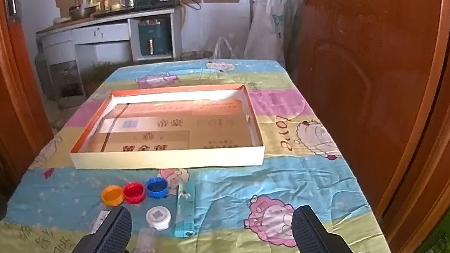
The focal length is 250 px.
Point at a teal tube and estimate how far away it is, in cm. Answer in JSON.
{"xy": [186, 208], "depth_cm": 29.6}
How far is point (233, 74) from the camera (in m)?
0.692
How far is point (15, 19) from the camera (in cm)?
30.8
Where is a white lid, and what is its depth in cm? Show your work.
Location: (158, 217)
Edge pixels: (158, 205), (158, 231)
Size in pixels = 231 - 205 = 26 px
Actual size ≈ 3.1 cm
Distance = focal length × actual size / size in pixels = 250 × 3.1 / 26 = 29.8 cm
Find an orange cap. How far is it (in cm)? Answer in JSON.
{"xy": [112, 194], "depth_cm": 31.4}
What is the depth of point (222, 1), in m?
1.995
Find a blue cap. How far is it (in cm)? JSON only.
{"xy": [158, 187], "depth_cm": 33.3}
